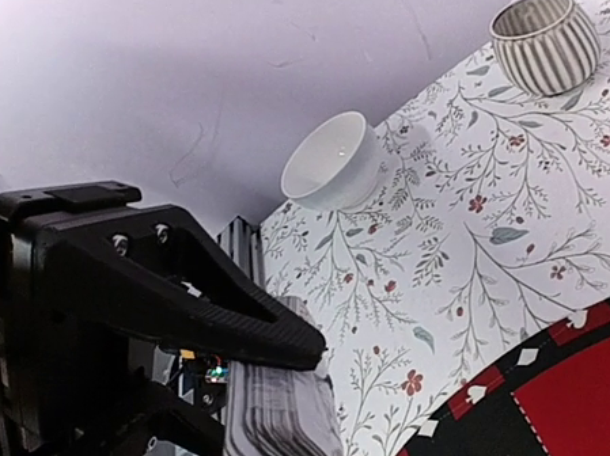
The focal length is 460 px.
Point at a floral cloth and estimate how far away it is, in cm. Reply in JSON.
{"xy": [525, 208], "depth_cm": 35.6}
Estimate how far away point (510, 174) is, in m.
0.385
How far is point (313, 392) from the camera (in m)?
0.113
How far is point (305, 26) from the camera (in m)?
0.517
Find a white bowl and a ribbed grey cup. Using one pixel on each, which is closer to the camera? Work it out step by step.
White bowl: pixel (332, 147), depth ≈ 50.5 cm
Ribbed grey cup: pixel (545, 38), depth ≈ 33.4 cm
Comparison: 33.4 < 50.5
Closer: ribbed grey cup
